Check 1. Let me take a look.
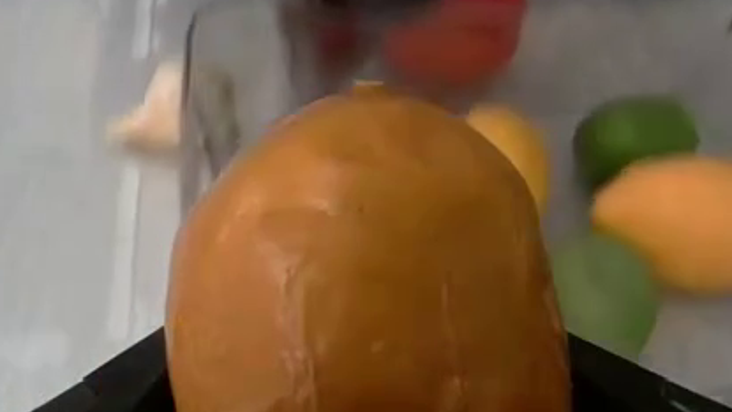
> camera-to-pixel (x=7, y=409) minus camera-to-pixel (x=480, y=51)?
About -80 millimeters
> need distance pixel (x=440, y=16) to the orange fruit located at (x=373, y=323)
About 243 millimeters
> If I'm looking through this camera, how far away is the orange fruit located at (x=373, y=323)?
About 63 millimeters
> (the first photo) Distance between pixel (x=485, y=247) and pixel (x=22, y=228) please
About 274 millimeters
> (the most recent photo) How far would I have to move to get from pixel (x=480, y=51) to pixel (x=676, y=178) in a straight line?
About 110 millimeters
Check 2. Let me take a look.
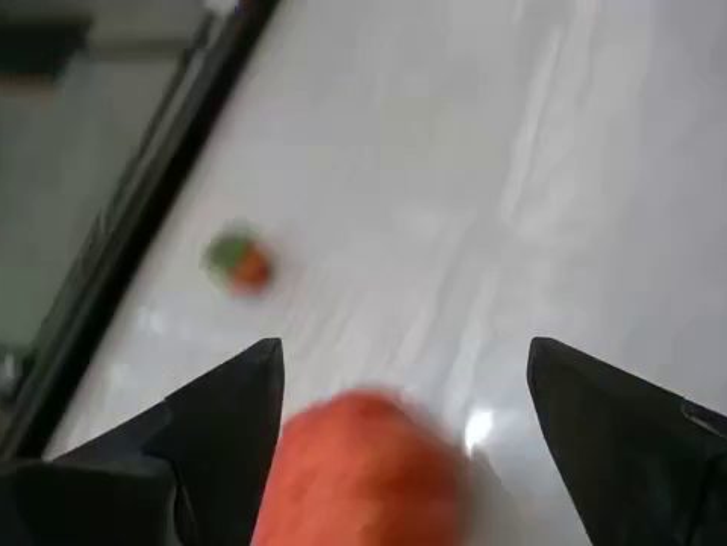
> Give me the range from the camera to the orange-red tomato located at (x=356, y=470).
About 166 millimeters
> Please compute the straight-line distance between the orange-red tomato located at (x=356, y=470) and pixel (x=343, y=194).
About 167 millimeters
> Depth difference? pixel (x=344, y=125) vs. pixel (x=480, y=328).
About 83 millimeters
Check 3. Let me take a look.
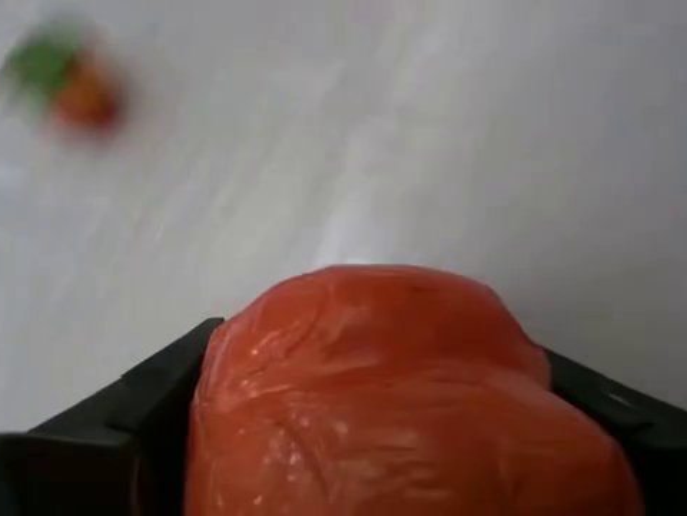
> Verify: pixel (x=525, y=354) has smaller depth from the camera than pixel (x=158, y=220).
Yes
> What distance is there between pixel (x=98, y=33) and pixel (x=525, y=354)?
About 184 millimeters
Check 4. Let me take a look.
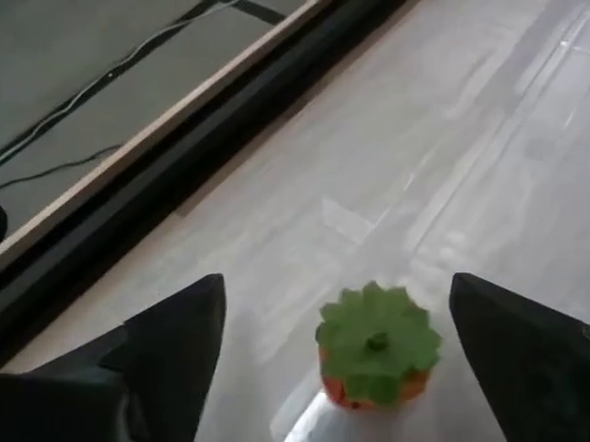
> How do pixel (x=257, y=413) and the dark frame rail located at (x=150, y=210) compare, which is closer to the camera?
Pixel (x=257, y=413)
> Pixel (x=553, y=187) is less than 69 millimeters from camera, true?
No
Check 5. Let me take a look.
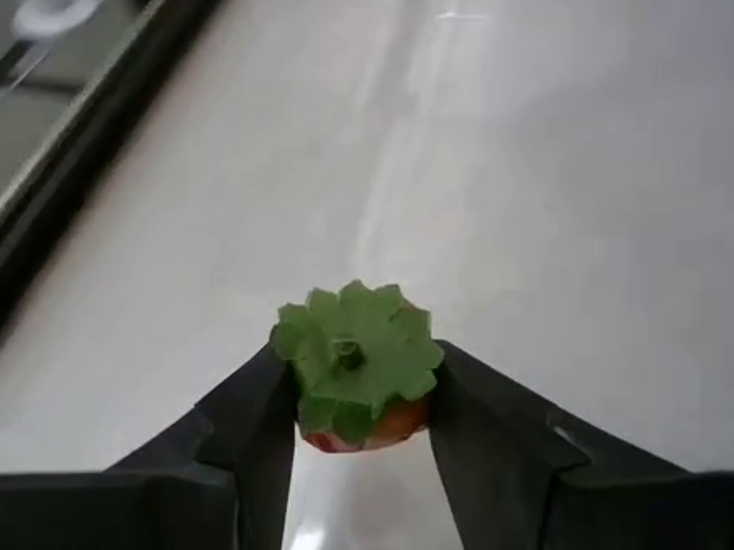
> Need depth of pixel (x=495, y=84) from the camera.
About 263 millimeters
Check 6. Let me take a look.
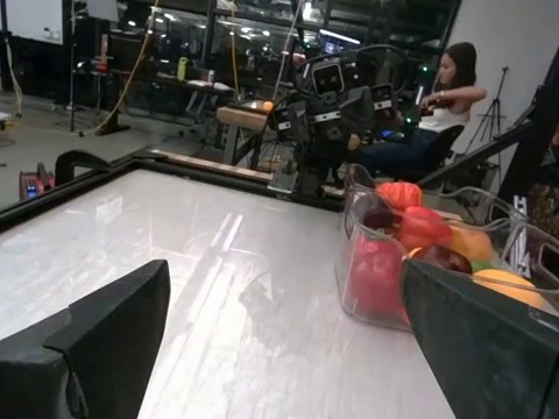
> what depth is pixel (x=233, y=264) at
About 481 millimeters
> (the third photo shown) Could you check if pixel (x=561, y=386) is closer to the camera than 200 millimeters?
Yes
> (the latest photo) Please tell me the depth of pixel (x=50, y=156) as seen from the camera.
About 3298 millimeters
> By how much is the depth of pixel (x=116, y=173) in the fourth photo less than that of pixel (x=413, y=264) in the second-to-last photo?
61 millimeters
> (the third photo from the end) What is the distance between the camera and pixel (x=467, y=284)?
About 98 millimeters
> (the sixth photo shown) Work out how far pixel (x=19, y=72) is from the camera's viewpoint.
About 4184 millimeters
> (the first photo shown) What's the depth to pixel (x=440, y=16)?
About 281 millimeters
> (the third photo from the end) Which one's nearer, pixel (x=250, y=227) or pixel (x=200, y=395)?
Pixel (x=200, y=395)
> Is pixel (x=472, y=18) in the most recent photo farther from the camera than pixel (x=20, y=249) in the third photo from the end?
Yes
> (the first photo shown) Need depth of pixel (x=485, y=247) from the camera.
About 72 millimeters
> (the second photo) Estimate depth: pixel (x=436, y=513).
About 158 millimeters
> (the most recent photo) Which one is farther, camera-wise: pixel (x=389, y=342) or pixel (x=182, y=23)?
Pixel (x=182, y=23)
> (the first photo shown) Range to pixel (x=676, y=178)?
About 251 millimeters
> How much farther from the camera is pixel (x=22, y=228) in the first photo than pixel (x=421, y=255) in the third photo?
130 millimeters
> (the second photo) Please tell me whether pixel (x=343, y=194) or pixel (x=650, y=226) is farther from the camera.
Pixel (x=343, y=194)
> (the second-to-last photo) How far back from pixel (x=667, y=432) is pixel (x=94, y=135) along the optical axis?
About 61 millimeters
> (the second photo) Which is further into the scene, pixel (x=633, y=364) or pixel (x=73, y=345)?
Pixel (x=73, y=345)
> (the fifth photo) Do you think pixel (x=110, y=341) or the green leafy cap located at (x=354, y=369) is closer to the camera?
The green leafy cap located at (x=354, y=369)
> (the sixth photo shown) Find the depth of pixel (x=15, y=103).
About 4359 millimeters
